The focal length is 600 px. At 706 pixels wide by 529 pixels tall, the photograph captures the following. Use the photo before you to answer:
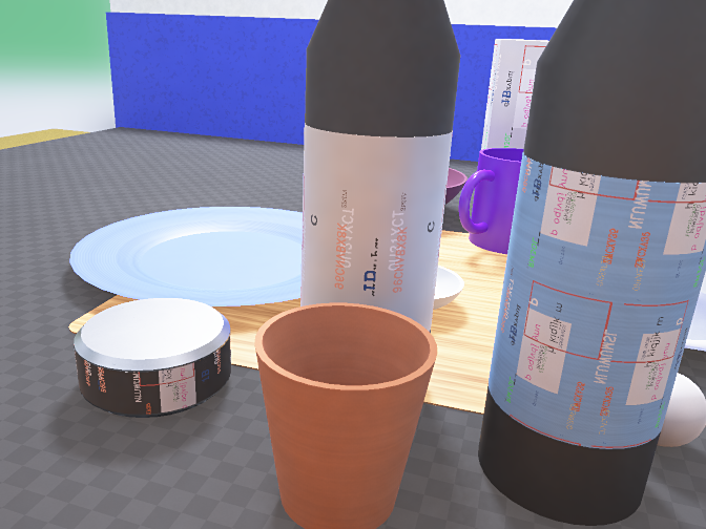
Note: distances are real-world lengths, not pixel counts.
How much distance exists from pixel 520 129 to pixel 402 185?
39.4cm

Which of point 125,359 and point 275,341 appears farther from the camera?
point 125,359

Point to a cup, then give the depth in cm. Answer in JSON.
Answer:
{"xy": [343, 426], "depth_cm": 21.9}

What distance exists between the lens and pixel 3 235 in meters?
0.573

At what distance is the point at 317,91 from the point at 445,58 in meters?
0.061

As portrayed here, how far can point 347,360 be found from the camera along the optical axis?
11.11 inches

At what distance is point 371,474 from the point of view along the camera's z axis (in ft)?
0.768

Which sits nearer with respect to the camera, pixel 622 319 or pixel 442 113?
pixel 622 319

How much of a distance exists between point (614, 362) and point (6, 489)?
26.2 centimetres

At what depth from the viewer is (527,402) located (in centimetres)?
25.5

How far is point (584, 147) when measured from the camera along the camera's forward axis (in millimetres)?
215

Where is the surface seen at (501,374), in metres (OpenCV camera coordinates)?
(0.066, 0.049, 0.268)

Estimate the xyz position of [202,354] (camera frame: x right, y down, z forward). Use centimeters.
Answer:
(-8.0, 4.8, 31.6)

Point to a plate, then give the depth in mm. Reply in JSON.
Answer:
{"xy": [198, 256], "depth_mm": 533}

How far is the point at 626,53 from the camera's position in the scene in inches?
7.94

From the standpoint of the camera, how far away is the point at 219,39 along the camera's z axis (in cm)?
112.2

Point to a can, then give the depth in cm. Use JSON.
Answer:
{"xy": [152, 357], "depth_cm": 30.4}

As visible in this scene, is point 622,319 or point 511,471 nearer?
point 622,319

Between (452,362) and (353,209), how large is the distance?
14.7cm

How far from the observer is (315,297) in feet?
1.045
